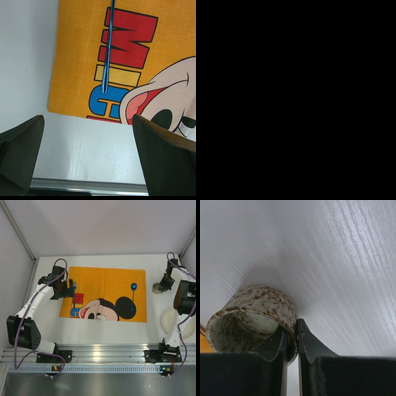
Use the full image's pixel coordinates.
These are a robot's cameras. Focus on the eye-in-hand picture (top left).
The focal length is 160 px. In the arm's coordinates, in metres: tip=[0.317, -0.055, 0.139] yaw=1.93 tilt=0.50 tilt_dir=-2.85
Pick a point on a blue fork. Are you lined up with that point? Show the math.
Blue fork: at (107, 53)
Where the gripper would land: (85, 83)
Offset right in the picture ≈ 0.034 m
Offset up in the picture ≈ 0.047 m
Picture right, in the arm's axes = (cos(yaw), sin(yaw)) = (cos(1.93), sin(1.93)) = (-0.352, 0.936)
Picture up, in the arm's axes = (-sin(yaw), cos(yaw)) = (-0.936, -0.352)
Move = offset right × picture right + offset up × picture up = 0.034 × (-0.352, 0.936) + 0.047 × (-0.936, -0.352) = (-0.056, 0.015) m
Goal = tip + move = (0.317, -0.055) + (-0.056, 0.015) = (0.261, -0.040) m
Distance to move = √((-0.056)² + 0.015²) = 0.058 m
Lined up (within 0.02 m)? 0.058 ≥ 0.02, so no
